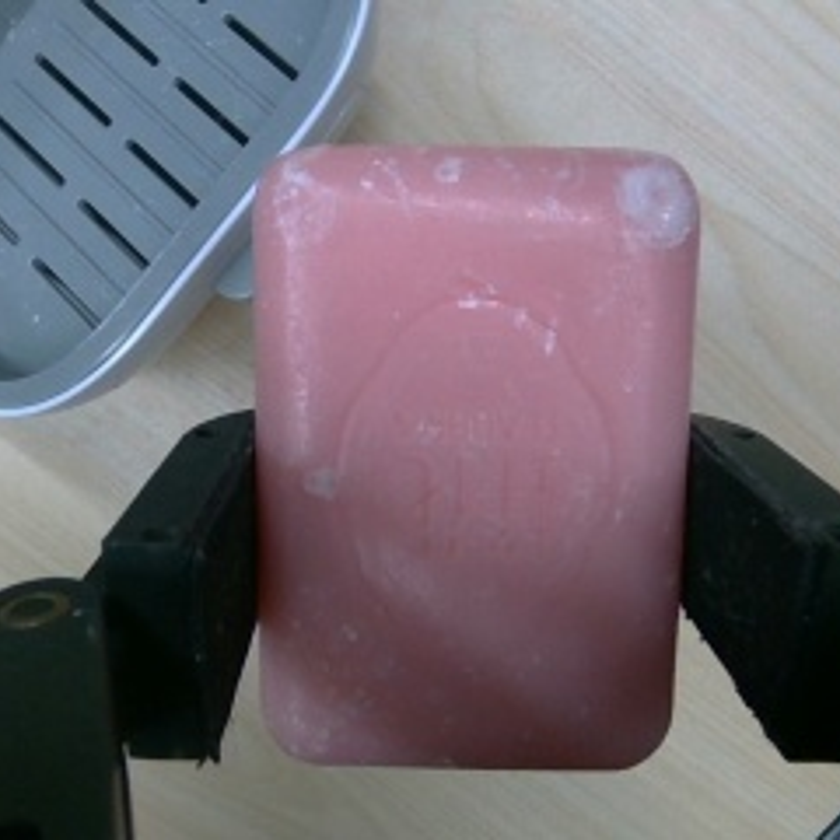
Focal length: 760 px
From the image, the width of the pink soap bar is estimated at 0.048 meters.
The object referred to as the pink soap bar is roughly 0.069 meters long.
